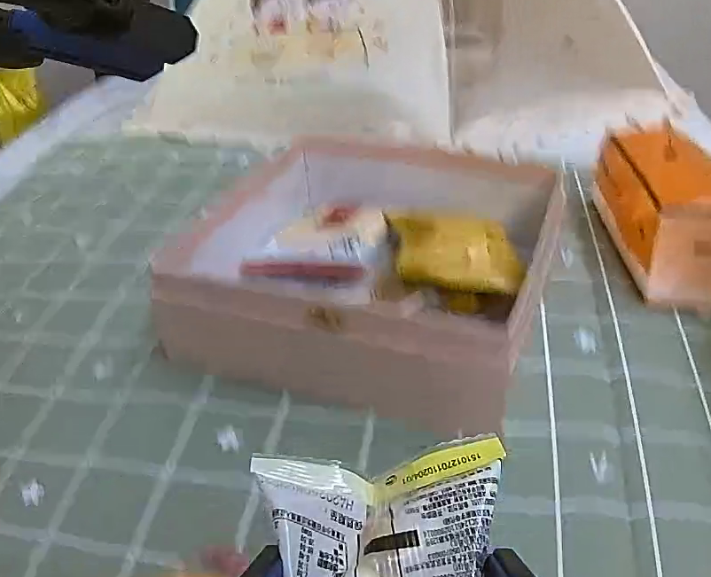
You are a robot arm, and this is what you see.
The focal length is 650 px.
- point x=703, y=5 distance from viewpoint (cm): 173.8
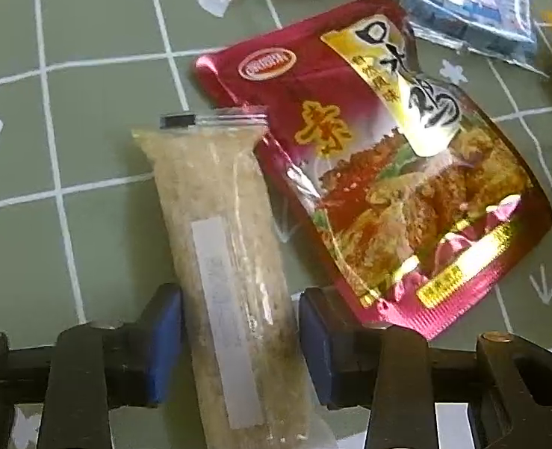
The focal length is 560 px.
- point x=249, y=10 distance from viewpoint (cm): 21.5
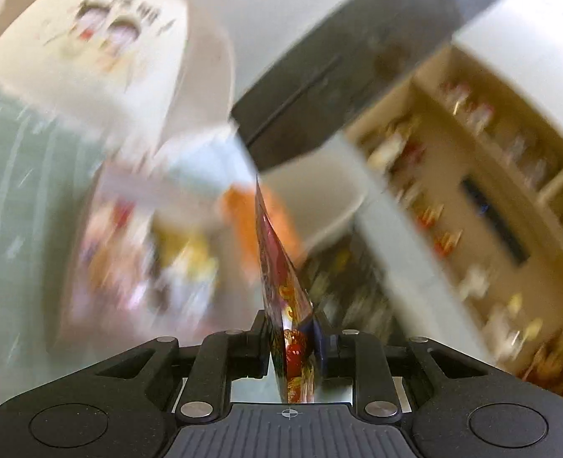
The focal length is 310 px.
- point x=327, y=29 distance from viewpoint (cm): 173.3
